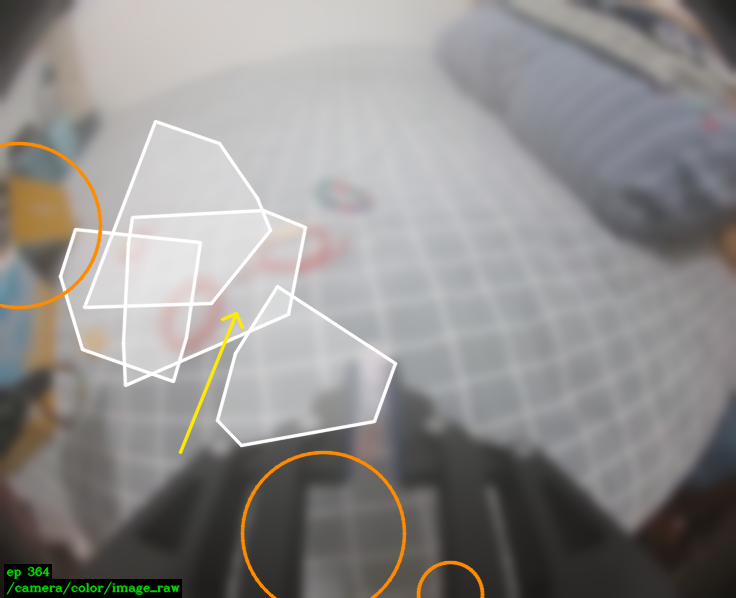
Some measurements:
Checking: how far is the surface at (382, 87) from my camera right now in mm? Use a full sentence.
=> The surface at (382, 87) sits 570 mm from the camera.
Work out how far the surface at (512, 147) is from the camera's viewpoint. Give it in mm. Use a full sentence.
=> The camera's distance to the surface at (512, 147) comes out to 397 mm.
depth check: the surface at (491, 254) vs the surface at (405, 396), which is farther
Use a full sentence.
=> From the camera's viewpoint, the farther of the surface at (491, 254) and the surface at (405, 396) is the surface at (491, 254).
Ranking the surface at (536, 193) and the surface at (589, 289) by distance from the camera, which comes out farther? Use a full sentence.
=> Of the surface at (536, 193) and the surface at (589, 289), the one with the larger depth is the surface at (536, 193).
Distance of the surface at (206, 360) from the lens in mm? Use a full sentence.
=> From the lens, the surface at (206, 360) is about 195 mm away.
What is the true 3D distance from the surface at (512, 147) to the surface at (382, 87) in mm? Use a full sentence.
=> The surface at (512, 147) and the surface at (382, 87) sit about 389 mm from each other.
